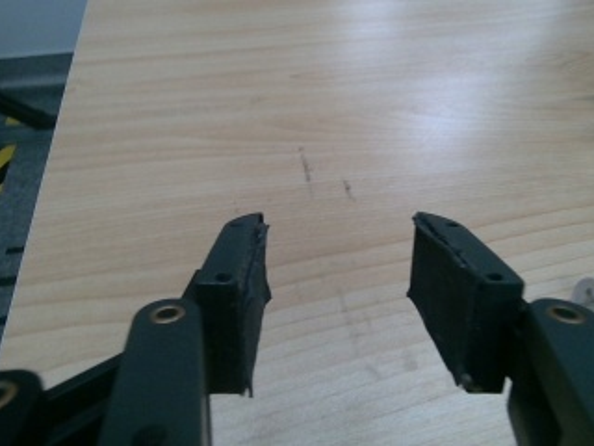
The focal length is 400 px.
<question>I'd like the distance from the camera to point (336,123). Use cm. A rough figure will do. Answer in JSON.</question>
<answer>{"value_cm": 27}</answer>
<question>From the camera, how far is point (511,38)? Use cm. A rough figure will do. Answer in JSON.</question>
<answer>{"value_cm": 35}</answer>
<question>Not the pixel distance, the real one: how far is point (541,359) from point (479,131)? Use cm. A rough figure will do. Answer in JSON.</question>
<answer>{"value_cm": 24}</answer>
<question>please estimate depth for point (130,138)
Use cm. A rough figure will do. Answer in JSON.</question>
<answer>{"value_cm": 26}</answer>
<question>Please identify which of point (130,184) and point (251,249) is nearest the camera. Answer in JSON.</question>
<answer>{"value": "point (251,249)"}</answer>
<question>How far away does point (479,131) sit from the point where this was shot? Use cm. A rough figure will do. Answer in JSON.</question>
<answer>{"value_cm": 27}</answer>
<question>Give me the range from the camera to point (541,359). Use cm. A rough figure will do. Answer in JSON.</question>
<answer>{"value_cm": 6}</answer>
